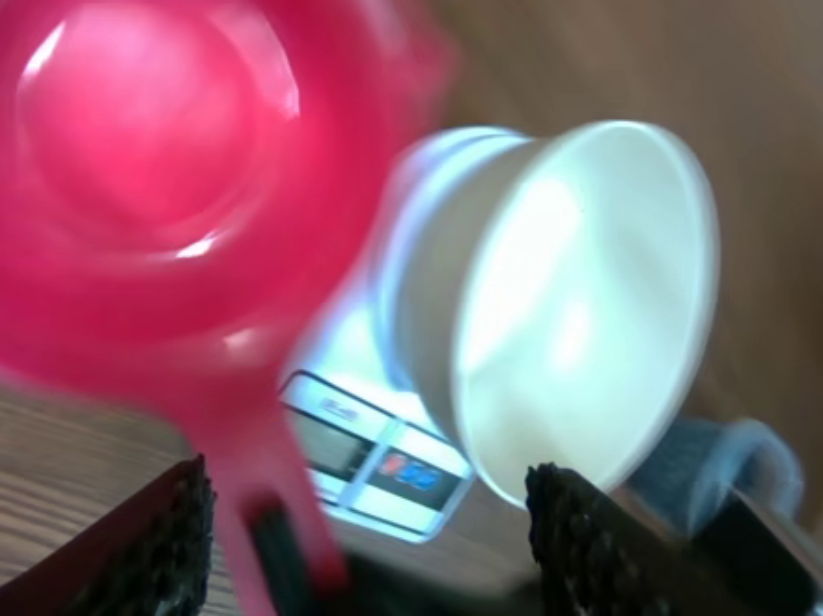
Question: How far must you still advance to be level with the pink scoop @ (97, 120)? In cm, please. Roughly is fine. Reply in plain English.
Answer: The approach depth from the fingertips to the pink scoop @ (97, 120) is about 13 centimetres.

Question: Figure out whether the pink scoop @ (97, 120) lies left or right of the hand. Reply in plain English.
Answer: Aligning the TCP with the pink scoop @ (97, 120) requires a shift to the left.

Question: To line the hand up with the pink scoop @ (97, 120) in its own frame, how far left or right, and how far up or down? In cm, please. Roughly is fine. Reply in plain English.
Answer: Aligning the claw with the pink scoop @ (97, 120) in the gripper's own frame takes 9 centimetres to the left and 3 centimetres up.

